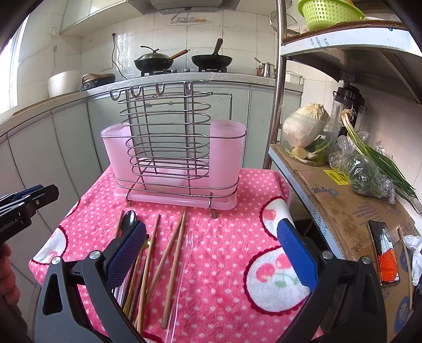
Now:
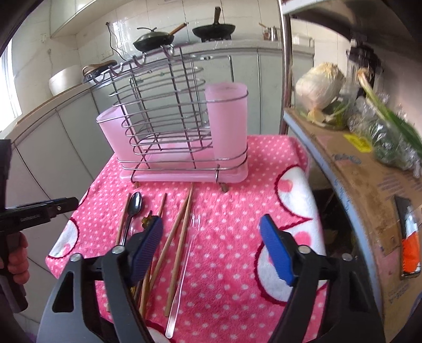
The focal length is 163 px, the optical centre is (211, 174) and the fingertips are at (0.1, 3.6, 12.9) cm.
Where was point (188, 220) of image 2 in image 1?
[181, 240]
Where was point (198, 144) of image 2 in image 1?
[195, 173]
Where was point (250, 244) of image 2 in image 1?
[239, 263]
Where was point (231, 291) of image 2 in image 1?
[224, 303]
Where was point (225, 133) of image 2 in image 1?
[221, 165]
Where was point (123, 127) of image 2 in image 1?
[127, 146]
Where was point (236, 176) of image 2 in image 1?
[226, 204]
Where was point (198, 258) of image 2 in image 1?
[192, 275]
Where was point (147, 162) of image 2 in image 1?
[144, 183]
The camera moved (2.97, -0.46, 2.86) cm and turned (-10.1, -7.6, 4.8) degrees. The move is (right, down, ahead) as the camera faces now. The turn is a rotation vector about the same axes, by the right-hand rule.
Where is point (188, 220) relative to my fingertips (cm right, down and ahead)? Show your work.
In image 1: (181, 240)
Lens distortion: small
Corrected for the turn = (181, 240) rotated by (10.1, 7.6, -4.8) degrees = (208, 209)
Shift in x = 208 − 188 = 20 px
Pixels from centre = 208 − 211 = -3 px
Depth = (focal length × move right − pixels from centre × move ahead) / shift = (163 × 2.97 − (-3) × 2.86) / 20 = (484.11 − (-8.58)) / 20 = 492.69 / 20 = 24.6 cm
Right of the camera ≈ -3.7 cm
Down from the camera ≈ 7.2 cm
Offset = (right, down, depth) − fingertips = (-3.7, 7.2, 24.6) − (0.1, 3.6, 12.9) = (-3.8, 3.6, 11.7) cm
Would closing now pinch that exact spot? no
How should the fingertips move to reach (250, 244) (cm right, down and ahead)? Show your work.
In image 1: (239, 263)
Lens distortion: too large to triangulate
Depth by eye ≈ 20.7 cm
Right of the camera ≈ 5.4 cm
Down from the camera ≈ 9.8 cm
Offset = (right, down, depth) − fingertips = (5.4, 9.8, 20.7) − (0.1, 3.6, 12.9) = (5.3, 6.2, 7.8) cm
Would closing now pinch that exact spot? no
